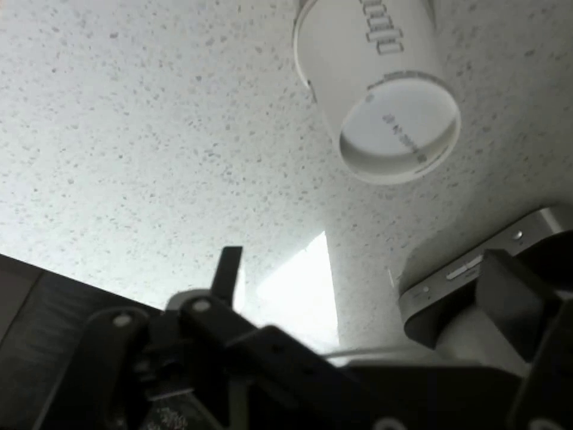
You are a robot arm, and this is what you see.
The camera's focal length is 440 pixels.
the point at (x=330, y=106) vs the point at (x=26, y=334) closest: the point at (x=330, y=106)
Euclidean the point at (x=26, y=334)–the cup located at (x=370, y=65): 52.3 in
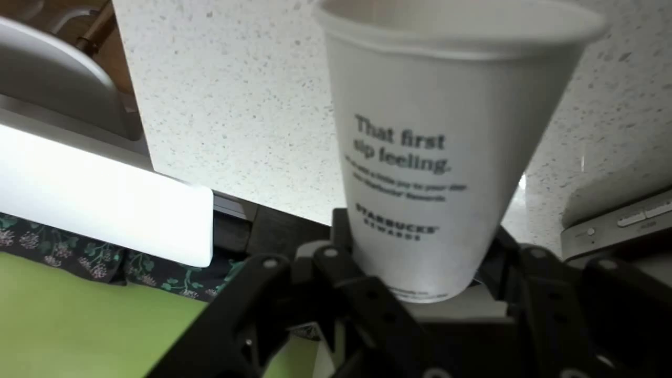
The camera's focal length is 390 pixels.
the point at (x=336, y=213) vs the point at (x=155, y=295) closest: the point at (x=336, y=213)
Euclidean the point at (x=336, y=213)–the point at (x=287, y=203): 10.1 in
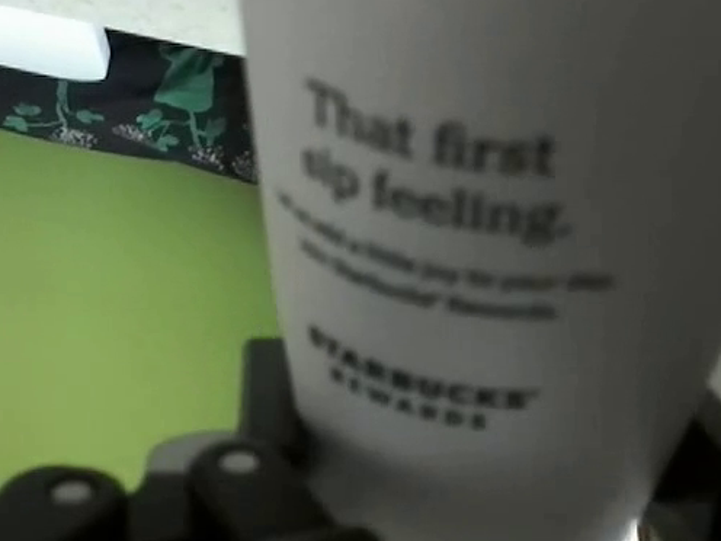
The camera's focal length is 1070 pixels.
the point at (x=159, y=336) vs the cup located at (x=566, y=156) closest: the cup located at (x=566, y=156)
Euclidean the point at (x=143, y=533)–the cup located at (x=566, y=156): 2.4 in
